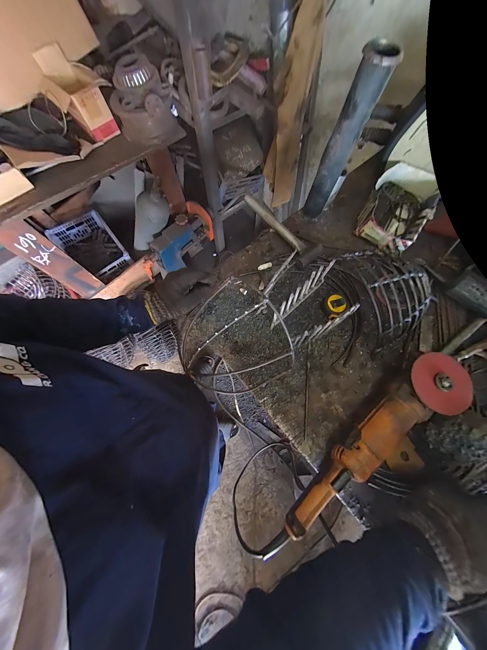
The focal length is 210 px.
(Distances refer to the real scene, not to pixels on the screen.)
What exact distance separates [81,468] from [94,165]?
1.016 metres

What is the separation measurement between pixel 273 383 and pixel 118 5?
182.3cm

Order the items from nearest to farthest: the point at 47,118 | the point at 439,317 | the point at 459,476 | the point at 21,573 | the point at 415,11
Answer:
1. the point at 21,573
2. the point at 459,476
3. the point at 439,317
4. the point at 415,11
5. the point at 47,118

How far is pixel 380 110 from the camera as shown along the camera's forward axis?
0.547 m

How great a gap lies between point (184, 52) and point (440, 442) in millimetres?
1193

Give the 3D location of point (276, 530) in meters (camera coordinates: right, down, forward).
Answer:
(0.158, 0.998, 1.025)

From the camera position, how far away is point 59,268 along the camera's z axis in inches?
37.81

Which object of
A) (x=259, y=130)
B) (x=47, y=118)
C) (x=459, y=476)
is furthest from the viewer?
(x=259, y=130)

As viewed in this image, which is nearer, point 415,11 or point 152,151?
point 415,11

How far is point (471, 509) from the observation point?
0.281m

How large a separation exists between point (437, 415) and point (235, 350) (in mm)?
373

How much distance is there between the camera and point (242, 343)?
18.06 inches

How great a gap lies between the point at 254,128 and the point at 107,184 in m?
0.963

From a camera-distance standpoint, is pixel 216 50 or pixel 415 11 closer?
pixel 415 11

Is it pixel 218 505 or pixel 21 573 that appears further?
pixel 218 505

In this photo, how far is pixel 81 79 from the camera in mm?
820

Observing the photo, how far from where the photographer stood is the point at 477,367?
0.448 metres

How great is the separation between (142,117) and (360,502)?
127.6 centimetres

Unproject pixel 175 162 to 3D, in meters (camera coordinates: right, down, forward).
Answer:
(-0.359, -0.859, 1.115)

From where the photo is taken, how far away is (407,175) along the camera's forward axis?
22.15 inches

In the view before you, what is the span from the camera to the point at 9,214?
0.726 metres

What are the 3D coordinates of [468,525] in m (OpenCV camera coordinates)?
(0.284, 0.253, 0.266)

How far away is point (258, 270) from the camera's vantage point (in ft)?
1.676
